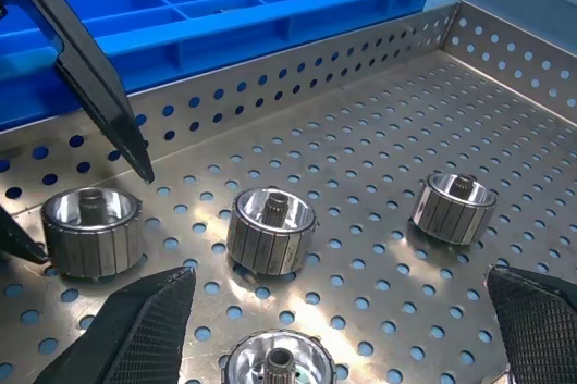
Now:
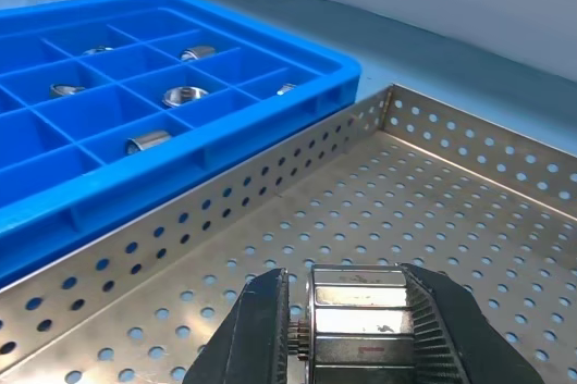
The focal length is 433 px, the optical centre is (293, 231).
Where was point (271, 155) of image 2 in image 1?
[343, 41]
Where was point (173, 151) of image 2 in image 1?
[265, 14]
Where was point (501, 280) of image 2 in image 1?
[537, 181]
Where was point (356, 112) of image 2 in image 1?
[422, 22]
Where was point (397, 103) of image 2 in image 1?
[462, 22]
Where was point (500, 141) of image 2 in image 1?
[557, 65]
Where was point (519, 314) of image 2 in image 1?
[549, 209]
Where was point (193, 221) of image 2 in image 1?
[269, 86]
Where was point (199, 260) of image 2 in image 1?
[269, 125]
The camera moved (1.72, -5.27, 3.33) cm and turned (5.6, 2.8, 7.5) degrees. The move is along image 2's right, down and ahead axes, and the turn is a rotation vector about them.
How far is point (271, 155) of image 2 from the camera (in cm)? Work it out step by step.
Same point in image 1: (343, 41)
Lens distortion: small
Without the rotation = (343, 41) rotated by (-5.6, -2.8, -7.5) degrees = (299, 87)
Disparity in y = 87 - 155 = -68 px
Pixels from centre = 87 - 231 = -144 px
Depth = (focal length × move down - pixels from centre × move ahead) / disparity = (433 × (-5.27) - (-144) × 3.33) / (-68) = (-2281.91 - (-479.52)) / (-68) = -1802.39 / (-68) = 26.5 cm
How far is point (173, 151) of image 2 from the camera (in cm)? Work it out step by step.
Same point in image 1: (265, 14)
Lens distortion: small
Without the rotation = (265, 14) rotated by (-5.6, -2.8, -7.5) degrees = (221, 70)
Disparity in y = 70 - 151 = -81 px
Pixels from centre = 70 - 231 = -161 px
Depth = (focal length × move down - pixels from centre × move ahead) / disparity = (433 × (-5.27) - (-161) × 3.33) / (-81) = (-2281.91 - (-536.13)) / (-81) = -1745.78 / (-81) = 21.6 cm
